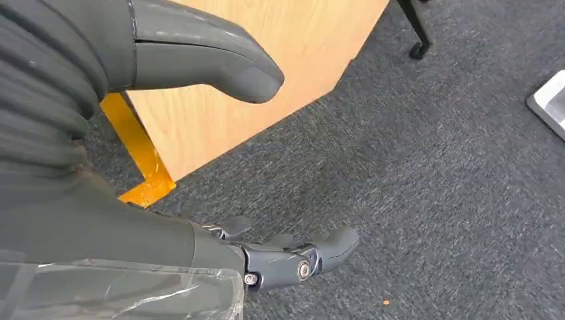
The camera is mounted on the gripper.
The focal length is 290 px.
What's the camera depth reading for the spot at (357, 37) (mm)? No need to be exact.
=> 687
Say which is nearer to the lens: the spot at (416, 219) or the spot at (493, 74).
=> spot at (416, 219)
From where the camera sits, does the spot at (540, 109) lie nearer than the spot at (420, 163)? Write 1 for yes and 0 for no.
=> 0
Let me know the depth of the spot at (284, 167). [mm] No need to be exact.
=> 788
